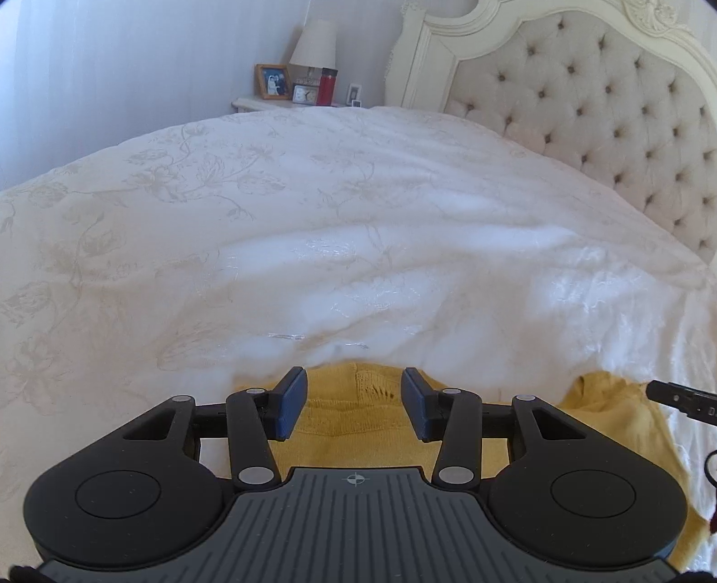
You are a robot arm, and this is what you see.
1. Work out how far the nightstand located at [286, 101] is from the white bedspread located at [359, 248]. Reply in plain English.
roughly 1247 mm
2. Is the tufted cream headboard located at [608, 113] less than 2000 mm away from where the picture was taken?
Yes
3. Which is nearer to the camera, would you say: the red bottle located at [326, 86] or the point at [104, 156]? Reply in plain English.
The point at [104, 156] is closer to the camera.
4. Calculate the distance from the lamp located at [313, 47] to the tufted cream headboard located at [608, 113]. Reply in plain English.
~1199 mm
5. Could you estimate how far the lamp located at [313, 47] is from the camera? Reply in plain English.
It's 1160 mm away.
6. Quick one: the nightstand located at [286, 101] nearer the lens than the point at [494, 422]?
No
7. Any idea how far the point at [366, 374] is from the red bottle located at [326, 86]? Reply in plain English.
roughly 1200 mm
8. Tell me the distance between the camera and the point at [447, 215]. Reply in plain English.
Its depth is about 439 mm.
